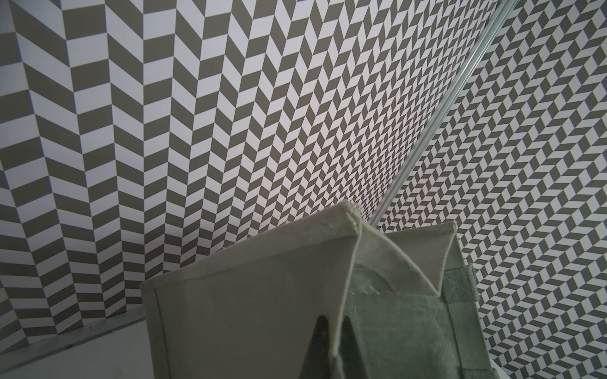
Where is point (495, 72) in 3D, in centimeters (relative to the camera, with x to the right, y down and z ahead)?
(49.8, -34.4, 60.0)

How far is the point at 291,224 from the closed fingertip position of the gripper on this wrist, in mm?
42

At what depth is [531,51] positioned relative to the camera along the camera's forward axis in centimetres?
55.1

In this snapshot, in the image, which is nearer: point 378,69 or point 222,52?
point 222,52

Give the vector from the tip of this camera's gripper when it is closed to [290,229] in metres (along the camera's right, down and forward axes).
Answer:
(-0.013, -0.038, 0.002)

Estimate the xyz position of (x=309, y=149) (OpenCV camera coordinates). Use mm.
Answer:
(-17, -98, 433)

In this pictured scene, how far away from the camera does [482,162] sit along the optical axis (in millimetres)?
641

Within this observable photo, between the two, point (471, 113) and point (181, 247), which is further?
point (471, 113)

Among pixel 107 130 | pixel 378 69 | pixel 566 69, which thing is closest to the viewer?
pixel 107 130

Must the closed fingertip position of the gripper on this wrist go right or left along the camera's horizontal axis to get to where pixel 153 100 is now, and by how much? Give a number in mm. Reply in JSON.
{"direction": "left", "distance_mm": 181}

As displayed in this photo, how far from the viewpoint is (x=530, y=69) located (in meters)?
0.555

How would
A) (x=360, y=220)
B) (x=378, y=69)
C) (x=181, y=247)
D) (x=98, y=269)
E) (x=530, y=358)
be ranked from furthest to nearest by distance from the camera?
(x=530, y=358) > (x=378, y=69) > (x=181, y=247) > (x=98, y=269) > (x=360, y=220)

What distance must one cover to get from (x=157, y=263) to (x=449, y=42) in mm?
774

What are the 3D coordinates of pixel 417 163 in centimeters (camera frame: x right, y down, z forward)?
(35.4, -12.7, 75.9)

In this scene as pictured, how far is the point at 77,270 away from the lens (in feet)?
0.920

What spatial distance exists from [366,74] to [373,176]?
12.63 inches

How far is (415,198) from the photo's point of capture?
78.0 cm

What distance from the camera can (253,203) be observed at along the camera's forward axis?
16.52 inches

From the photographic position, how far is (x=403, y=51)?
44.3cm

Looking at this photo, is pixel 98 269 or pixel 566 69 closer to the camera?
pixel 98 269

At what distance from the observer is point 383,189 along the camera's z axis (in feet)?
2.616

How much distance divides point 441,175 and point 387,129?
0.938 feet

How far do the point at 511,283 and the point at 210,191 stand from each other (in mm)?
832

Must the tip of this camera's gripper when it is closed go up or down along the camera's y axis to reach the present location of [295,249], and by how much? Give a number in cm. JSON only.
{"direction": "up", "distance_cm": 3.0}

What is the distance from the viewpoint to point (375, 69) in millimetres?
419

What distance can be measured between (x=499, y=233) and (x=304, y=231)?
2.532ft

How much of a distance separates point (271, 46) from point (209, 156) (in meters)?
0.165
